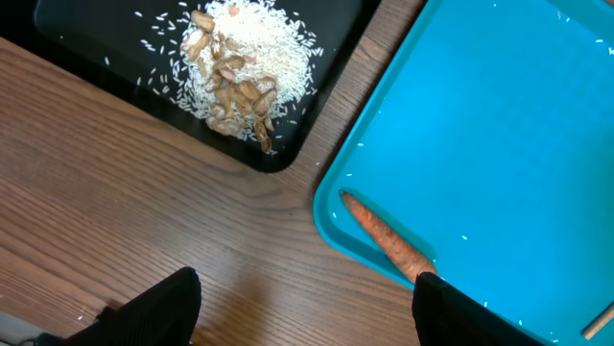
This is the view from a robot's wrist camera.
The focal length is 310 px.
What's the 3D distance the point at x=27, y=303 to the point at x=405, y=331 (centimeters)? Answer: 40.5 centimeters
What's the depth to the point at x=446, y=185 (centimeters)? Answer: 30.3 centimeters
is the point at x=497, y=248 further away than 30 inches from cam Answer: No
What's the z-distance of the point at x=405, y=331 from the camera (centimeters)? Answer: 34.1 centimeters
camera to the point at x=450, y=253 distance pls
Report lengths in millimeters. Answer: 319 millimeters
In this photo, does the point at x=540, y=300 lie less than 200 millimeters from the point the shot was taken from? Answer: No
